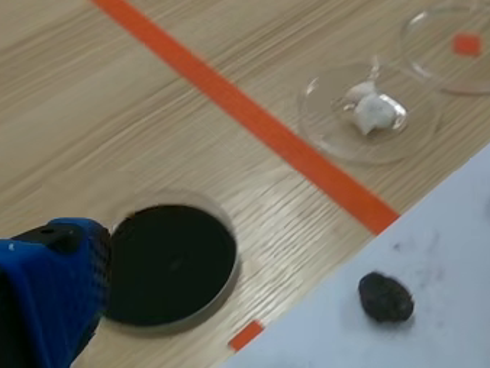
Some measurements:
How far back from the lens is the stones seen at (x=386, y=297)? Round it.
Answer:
Around 28 centimeters.
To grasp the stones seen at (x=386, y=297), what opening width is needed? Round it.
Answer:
I'd estimate 3 centimeters.
